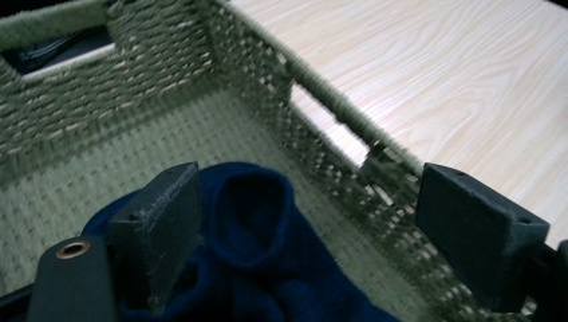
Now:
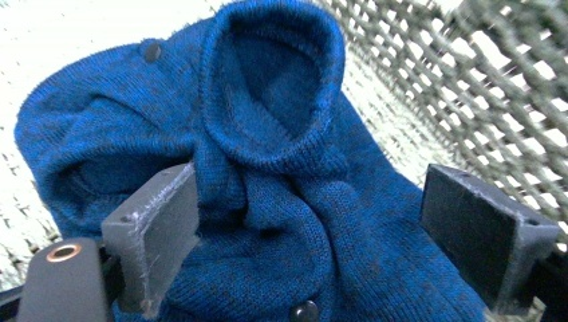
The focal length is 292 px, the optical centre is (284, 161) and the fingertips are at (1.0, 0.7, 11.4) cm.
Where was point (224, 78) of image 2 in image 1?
[222, 212]
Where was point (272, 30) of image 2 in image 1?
[254, 183]
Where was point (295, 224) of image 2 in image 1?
[264, 312]
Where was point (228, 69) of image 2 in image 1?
[222, 208]
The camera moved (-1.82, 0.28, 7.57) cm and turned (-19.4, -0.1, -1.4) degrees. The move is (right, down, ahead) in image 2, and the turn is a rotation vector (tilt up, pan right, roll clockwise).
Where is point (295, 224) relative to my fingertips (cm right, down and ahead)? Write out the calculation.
In image 1: (264, 312)
Lens distortion: small
Corrected for the turn = (264, 312) rotated by (19.4, 0.1, 1.4) degrees = (264, 201)
Disparity in x = 264 − 295 = -31 px
Pixels from centre = 264 − 284 = -20 px
Depth = (focal length × move right − pixels from centre × move ahead) / disparity = (292 × (-1.82) − (-20) × 7.57) / (-31) = (-531.44 − (-151.4)) / (-31) = -380.04 / (-31) = 12.3 cm
Right of the camera = (x − centre x) × depth / focal length = (295 − 284) × 12.3 / 292 = 0.5 cm
Down from the camera = (y − centre y) × depth / focal length = (224 − 161) × 12.3 / 292 = 2.7 cm
Offset = (right, down, depth) − fingertips = (0.5, 2.7, 12.3) − (1.0, 0.7, 11.4) = (-0.5, 2.0, 0.9) cm
If I closed now, would that point be between the fingertips? no
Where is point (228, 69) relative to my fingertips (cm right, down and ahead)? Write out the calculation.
In image 1: (222, 208)
Lens distortion: small
Corrected for the turn = (222, 208) rotated by (19.4, 0.1, 1.4) degrees = (222, 107)
Disparity in y = 107 − 69 = 38 px
Pixels from centre = 107 − 161 = -54 px
Depth = (focal length × move down − pixels from centre × move ahead) / disparity = (292 × 0.28 − (-54) × 7.57) / 38 = (81.76 − (-408.78)) / 38 = 490.54 / 38 = 12.9 cm
Right of the camera = (x − centre x) × depth / focal length = (228 − 284) × 12.9 / 292 = -2.5 cm
Down from the camera = (y − centre y) × depth / focal length = (69 − 161) × 12.9 / 292 = -4.1 cm
Offset = (right, down, depth) − fingertips = (-2.5, -4.1, 12.9) − (1.0, 0.7, 11.4) = (-3.5, -4.8, 1.5) cm
If I closed now, would that point be between the fingertips? no
